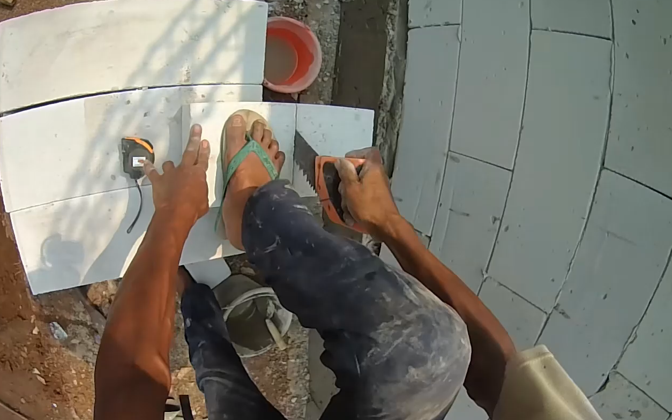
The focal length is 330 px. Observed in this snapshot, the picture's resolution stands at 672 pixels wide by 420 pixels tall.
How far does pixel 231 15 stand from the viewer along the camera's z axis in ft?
1.91

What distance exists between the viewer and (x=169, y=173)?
461mm

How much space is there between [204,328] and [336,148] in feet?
1.95

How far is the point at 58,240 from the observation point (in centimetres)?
49.3

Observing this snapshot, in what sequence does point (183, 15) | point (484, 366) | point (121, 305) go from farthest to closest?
point (183, 15)
point (484, 366)
point (121, 305)

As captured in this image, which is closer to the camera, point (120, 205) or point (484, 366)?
point (484, 366)

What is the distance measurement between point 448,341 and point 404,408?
63 mm

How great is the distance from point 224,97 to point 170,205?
335mm

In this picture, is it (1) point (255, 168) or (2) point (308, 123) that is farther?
(2) point (308, 123)

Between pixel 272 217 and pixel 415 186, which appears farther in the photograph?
pixel 415 186

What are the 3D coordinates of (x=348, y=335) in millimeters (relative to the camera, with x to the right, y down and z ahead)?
(11, 98, 246)

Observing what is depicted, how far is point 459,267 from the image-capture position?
0.82 m

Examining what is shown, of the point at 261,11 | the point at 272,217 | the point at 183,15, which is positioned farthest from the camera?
the point at 261,11

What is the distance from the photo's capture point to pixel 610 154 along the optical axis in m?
0.46

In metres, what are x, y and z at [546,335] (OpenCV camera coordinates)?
(0.480, 0.262, 0.591)

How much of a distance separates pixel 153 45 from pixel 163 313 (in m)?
0.52

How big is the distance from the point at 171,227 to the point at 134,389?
0.20m

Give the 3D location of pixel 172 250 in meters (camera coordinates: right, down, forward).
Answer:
(-0.187, 0.043, 0.345)

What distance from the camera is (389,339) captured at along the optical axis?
22.0 centimetres

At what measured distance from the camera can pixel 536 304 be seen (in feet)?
2.02

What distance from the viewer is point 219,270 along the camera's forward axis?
3.493 ft

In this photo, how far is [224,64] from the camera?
611 mm

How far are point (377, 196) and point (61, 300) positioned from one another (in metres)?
1.13
